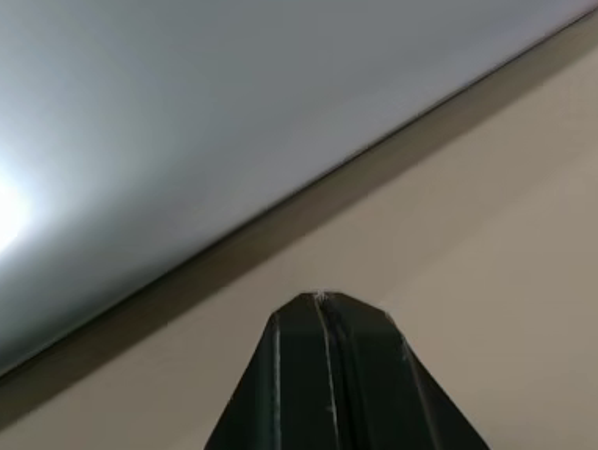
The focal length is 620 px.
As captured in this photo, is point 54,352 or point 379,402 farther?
point 54,352

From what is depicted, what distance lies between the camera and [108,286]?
95mm

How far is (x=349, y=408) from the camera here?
0.067 metres

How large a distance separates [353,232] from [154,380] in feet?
0.156

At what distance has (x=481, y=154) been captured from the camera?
0.139 metres

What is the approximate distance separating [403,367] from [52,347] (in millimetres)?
55

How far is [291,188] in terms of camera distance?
111 millimetres

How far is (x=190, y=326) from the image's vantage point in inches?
3.93

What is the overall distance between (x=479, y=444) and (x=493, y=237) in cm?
6.7

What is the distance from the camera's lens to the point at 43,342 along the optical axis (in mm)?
93

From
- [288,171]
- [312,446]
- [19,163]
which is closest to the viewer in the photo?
[312,446]

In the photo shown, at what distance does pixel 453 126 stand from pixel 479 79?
0.016m

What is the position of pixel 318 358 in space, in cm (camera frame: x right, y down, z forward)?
(0.2, 1.6, 7.2)

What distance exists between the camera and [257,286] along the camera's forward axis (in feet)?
0.351

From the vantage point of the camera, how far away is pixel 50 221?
0.091 metres

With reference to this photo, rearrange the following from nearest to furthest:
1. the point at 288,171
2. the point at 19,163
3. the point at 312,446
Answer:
the point at 312,446, the point at 19,163, the point at 288,171

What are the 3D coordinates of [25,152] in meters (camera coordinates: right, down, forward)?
(-0.041, -0.011, 0.091)

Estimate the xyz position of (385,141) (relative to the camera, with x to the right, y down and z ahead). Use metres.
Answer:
(0.018, -0.017, 0.130)

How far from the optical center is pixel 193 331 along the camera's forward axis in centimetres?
9.9

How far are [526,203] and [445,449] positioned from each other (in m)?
0.082

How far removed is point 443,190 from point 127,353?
7.3cm

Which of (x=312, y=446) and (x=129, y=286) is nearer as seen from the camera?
(x=312, y=446)

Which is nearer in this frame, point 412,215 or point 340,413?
point 340,413
